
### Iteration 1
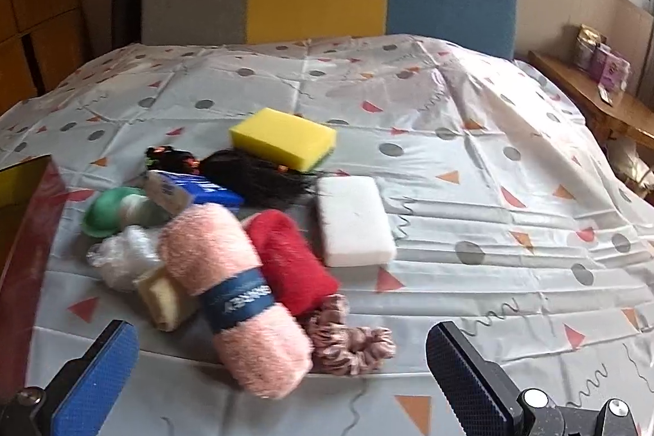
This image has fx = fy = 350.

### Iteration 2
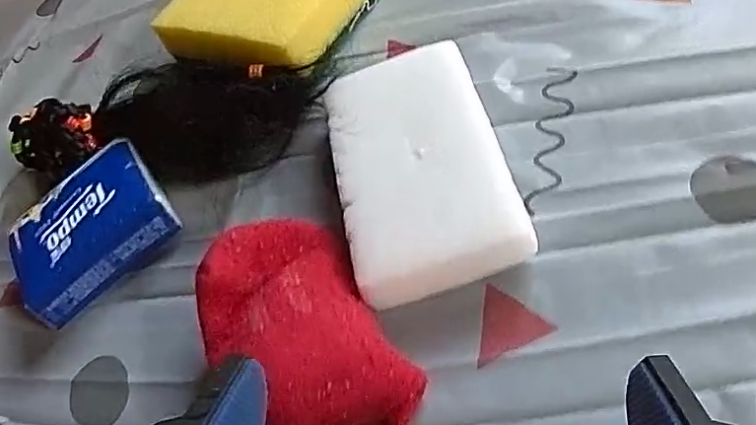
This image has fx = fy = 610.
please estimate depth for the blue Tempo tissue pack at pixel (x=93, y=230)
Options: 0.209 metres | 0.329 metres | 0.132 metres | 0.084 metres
0.209 metres
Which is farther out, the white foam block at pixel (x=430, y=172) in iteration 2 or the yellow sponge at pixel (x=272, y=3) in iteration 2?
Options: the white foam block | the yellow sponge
the yellow sponge
